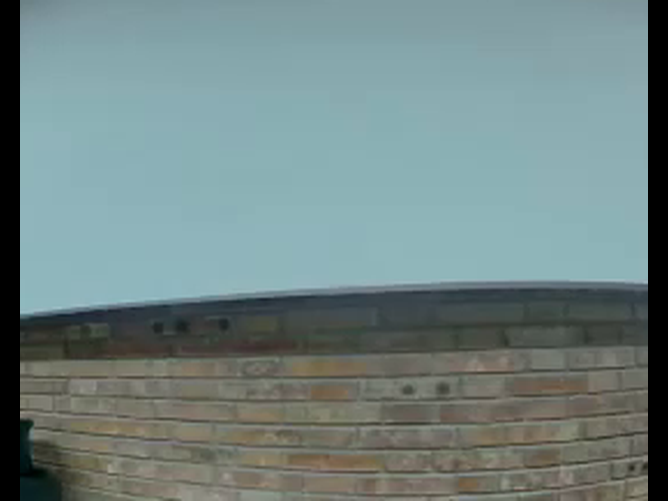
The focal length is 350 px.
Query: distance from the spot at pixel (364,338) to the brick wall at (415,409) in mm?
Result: 212
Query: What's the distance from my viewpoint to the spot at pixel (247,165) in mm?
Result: 817
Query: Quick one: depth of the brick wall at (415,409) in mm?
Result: 830
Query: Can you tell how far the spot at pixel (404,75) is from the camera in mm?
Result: 901
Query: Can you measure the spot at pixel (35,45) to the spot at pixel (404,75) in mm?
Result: 1218
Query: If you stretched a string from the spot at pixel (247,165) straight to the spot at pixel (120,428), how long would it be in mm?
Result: 788
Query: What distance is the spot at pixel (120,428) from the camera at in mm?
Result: 754
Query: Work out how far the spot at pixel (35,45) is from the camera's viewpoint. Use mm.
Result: 943
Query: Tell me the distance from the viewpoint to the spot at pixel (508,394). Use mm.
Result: 855
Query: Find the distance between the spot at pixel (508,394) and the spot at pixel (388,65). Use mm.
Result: 824
